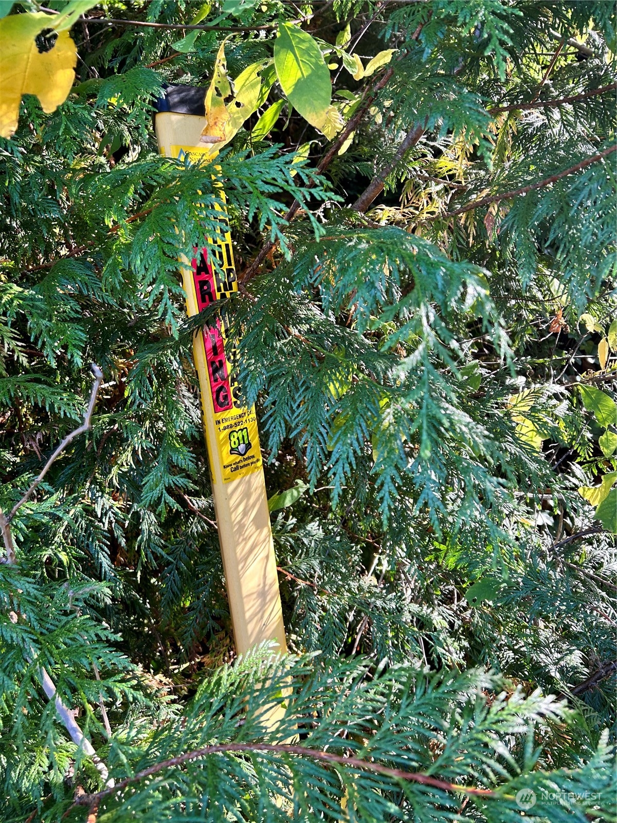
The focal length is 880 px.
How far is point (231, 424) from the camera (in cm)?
168.2
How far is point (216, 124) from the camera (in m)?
1.48
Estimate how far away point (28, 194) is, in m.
1.62
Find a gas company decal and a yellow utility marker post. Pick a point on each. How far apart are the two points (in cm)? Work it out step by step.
Gas company decal: at (218, 363), depth ~ 166.8 cm
Yellow utility marker post: at (224, 407), depth ~ 167.3 cm
Difference across the image ~ 8.4 cm
Depth difference = 167.3 - 166.8 = 0.5 cm
Straight-line distance = sqrt(difference across the image**2 + depth difference**2) = sqrt(8.4**2 + 0.5**2) = 8.4 cm
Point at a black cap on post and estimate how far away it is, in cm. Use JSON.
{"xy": [183, 100], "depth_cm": 164.6}
